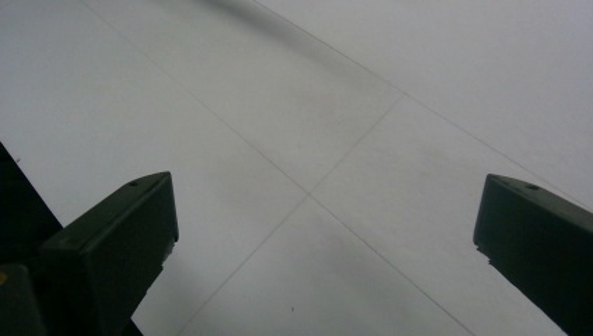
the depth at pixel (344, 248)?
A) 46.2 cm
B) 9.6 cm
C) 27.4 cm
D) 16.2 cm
D)
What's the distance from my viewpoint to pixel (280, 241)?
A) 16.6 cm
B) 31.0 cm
A)
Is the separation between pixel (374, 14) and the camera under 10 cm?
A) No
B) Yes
A)
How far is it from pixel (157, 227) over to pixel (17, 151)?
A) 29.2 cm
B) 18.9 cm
B)
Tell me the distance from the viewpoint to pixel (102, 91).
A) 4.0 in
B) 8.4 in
B)
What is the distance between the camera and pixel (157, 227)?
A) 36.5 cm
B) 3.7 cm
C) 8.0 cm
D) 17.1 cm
C)
